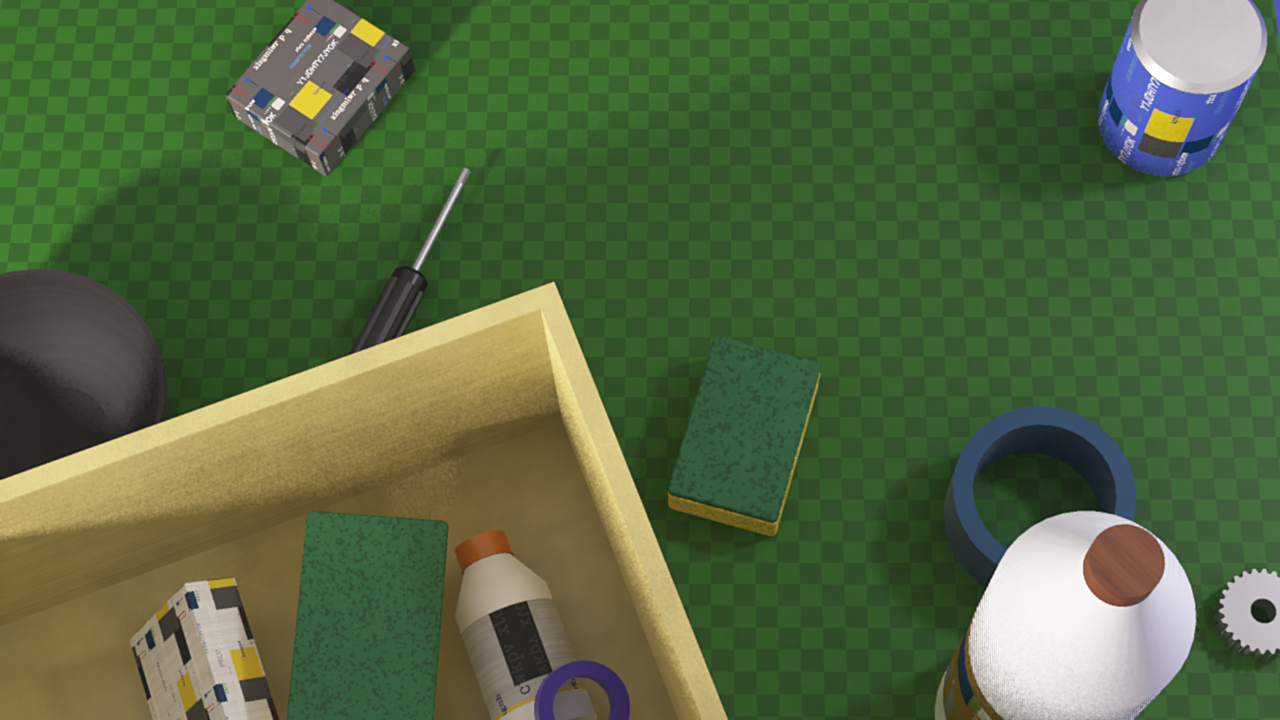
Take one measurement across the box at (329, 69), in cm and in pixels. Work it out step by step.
Physical span ≈ 9.2 cm
Edges: (271, 140), (369, 23)
Span in the image = sqrt((369 - 271)^2 + (140 - 23)^2) = 153 px
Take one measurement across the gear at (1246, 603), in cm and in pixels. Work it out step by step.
Physical span ≈ 4.5 cm
Edges: (1246, 572), (1246, 657)
Span in the image = 657 - 572 = 85 px
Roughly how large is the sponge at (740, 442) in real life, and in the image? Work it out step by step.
Physical span ≈ 10.0 cm
Edges: (718, 521), (768, 349)
Span in the image = sqrt((768 - 718)^2 + (521 - 349)^2) = 179 px
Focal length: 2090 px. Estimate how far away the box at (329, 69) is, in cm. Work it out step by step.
Distance = focal length * physical span / span in the image = 2090 * 9.2 / 153 = 125.7 cm
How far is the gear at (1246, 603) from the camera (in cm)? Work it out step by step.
Distance = focal length * physical span / span in the image = 2090 * 4.5 / 85 = 110.6 cm
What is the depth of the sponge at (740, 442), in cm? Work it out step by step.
Distance = focal length * physical span / span in the image = 2090 * 10.0 / 179 = 116.8 cm
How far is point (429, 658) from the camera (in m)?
1.056
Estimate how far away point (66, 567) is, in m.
1.106
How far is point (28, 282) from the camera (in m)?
1.163
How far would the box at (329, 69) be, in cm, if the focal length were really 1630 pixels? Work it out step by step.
Distance = focal length * physical span / span in the image = 1630 * 9.2 / 153 = 98.0 cm
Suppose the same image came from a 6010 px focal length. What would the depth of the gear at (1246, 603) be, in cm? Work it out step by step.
Distance = focal length * physical span / span in the image = 6010 * 4.5 / 85 = 318.2 cm
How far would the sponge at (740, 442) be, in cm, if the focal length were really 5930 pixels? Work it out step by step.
Distance = focal length * physical span / span in the image = 5930 * 10.0 / 179 = 331.3 cm
